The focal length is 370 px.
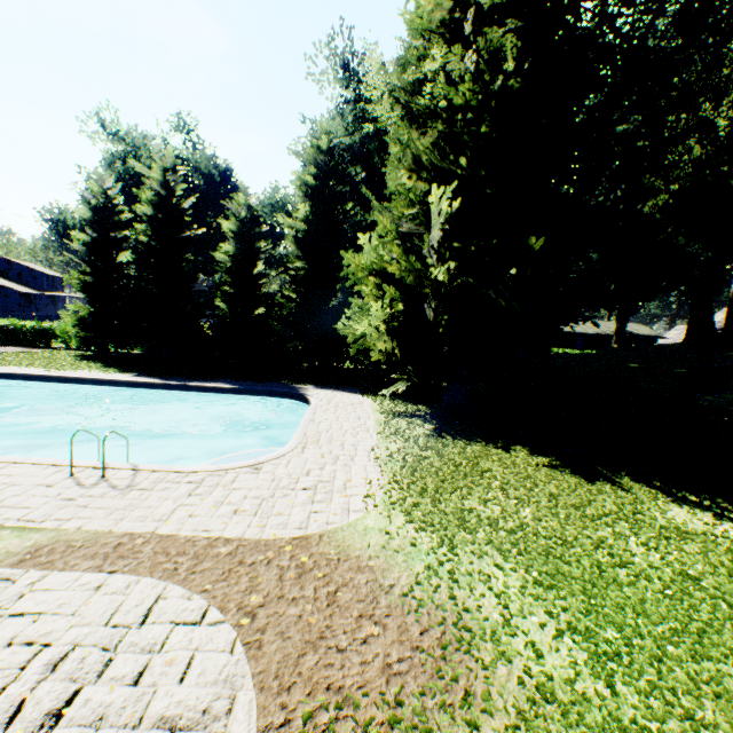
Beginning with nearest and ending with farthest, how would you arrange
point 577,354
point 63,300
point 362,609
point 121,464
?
1. point 362,609
2. point 121,464
3. point 577,354
4. point 63,300

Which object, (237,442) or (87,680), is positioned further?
(237,442)

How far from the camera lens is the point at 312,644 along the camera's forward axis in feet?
14.1

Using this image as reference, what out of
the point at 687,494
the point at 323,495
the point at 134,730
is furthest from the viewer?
the point at 687,494

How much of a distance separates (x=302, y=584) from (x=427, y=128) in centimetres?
1750

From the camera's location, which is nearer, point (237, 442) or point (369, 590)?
point (369, 590)

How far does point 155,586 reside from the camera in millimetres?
4980

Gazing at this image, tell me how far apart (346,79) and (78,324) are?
27.2 meters

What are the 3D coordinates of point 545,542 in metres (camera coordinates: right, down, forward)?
(3.27, 3.21, 6.69)

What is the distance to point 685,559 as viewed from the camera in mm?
6430

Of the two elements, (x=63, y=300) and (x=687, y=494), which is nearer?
(x=687, y=494)

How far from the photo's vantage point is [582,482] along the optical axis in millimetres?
9445

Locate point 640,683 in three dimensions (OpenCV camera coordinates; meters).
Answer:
(3.02, 3.48, 4.03)

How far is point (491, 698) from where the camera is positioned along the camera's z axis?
3.78 meters

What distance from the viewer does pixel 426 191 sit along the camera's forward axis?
52.5 feet

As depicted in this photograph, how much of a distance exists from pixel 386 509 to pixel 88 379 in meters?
17.8

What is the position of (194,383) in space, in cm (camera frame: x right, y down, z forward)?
(-882, 85, 1875)

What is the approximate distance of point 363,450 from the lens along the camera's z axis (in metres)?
10.8

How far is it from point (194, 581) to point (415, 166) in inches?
602

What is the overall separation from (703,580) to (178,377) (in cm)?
2128

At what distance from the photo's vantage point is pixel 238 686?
3740mm

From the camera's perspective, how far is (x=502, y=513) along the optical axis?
7664 millimetres

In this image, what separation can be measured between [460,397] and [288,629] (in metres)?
14.0
